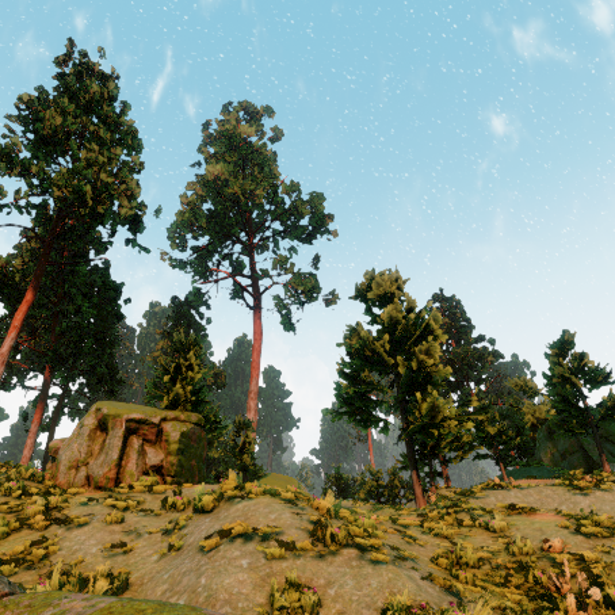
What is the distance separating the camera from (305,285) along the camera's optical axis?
47.2 m

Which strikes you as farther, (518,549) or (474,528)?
(474,528)

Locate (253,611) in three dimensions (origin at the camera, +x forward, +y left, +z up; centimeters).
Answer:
(527, 69, -381)

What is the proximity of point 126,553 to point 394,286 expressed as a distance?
51.1 feet

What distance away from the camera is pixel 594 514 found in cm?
1085

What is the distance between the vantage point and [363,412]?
58.9 ft

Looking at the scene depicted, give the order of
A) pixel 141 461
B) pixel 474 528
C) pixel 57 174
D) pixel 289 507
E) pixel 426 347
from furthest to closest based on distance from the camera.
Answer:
pixel 57 174 → pixel 426 347 → pixel 141 461 → pixel 474 528 → pixel 289 507

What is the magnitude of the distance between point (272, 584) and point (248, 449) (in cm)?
3242

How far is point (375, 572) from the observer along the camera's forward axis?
6198 mm

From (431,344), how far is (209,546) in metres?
13.0

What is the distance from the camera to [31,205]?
84.0ft

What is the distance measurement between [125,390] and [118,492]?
235ft

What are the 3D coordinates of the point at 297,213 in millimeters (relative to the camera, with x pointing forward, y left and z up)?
(52579, 1513, 11280)

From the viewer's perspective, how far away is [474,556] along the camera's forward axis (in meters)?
8.75

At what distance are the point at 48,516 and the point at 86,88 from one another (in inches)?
1200

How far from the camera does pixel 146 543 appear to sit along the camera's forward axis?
775 cm

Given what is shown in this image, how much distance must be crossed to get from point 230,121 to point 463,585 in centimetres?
5925

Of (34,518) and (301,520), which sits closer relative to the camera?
(301,520)

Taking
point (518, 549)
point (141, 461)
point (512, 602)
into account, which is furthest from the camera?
point (141, 461)

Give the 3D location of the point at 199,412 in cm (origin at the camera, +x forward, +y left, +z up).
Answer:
(1575, 408, -392)

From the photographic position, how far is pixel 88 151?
2671cm

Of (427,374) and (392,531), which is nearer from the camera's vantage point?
(392,531)

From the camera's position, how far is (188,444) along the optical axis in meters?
13.1
